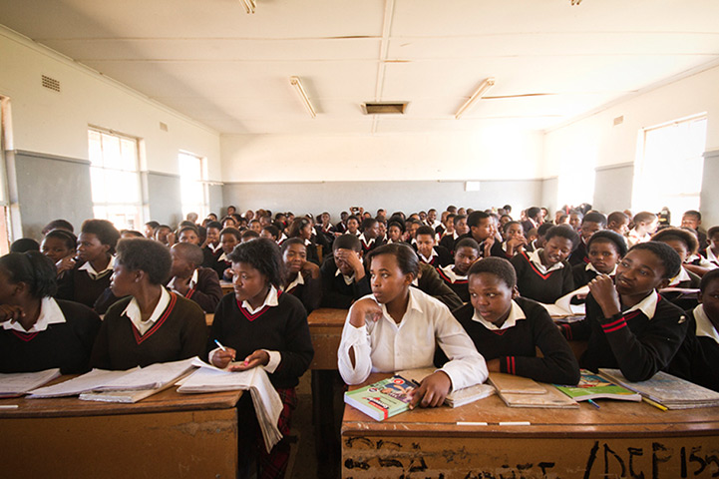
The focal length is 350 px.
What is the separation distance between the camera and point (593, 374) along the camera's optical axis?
144cm

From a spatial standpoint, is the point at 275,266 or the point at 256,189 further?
the point at 256,189

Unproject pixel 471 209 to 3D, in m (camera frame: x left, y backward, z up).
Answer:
(-3.38, -10.51, 0.92)

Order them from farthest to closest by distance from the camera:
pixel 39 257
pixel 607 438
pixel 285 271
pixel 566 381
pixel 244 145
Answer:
pixel 244 145 > pixel 285 271 > pixel 39 257 > pixel 566 381 > pixel 607 438

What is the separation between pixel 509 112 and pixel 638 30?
3.96m

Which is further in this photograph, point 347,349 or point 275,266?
point 275,266

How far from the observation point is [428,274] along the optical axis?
8.21 feet

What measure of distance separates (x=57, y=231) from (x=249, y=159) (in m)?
8.24

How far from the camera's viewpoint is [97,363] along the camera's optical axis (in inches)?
62.1

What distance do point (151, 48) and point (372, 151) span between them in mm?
7003

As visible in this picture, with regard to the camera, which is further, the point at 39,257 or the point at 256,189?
the point at 256,189

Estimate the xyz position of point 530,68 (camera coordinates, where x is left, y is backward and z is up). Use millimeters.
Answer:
(-2566, -5230, 2574)

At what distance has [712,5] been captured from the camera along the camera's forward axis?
11.8 feet

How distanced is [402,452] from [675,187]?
7.57 m

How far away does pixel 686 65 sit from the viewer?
5199 millimetres

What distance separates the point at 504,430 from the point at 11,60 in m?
5.85

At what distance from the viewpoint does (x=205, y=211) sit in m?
9.53

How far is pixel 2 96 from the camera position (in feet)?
12.7

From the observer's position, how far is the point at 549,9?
141 inches

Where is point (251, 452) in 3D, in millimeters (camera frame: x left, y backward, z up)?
(523, -1687, -1033)

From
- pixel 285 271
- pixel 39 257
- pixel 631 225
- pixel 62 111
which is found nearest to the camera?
pixel 39 257

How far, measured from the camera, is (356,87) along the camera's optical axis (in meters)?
6.18

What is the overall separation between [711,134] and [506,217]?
10.0 ft
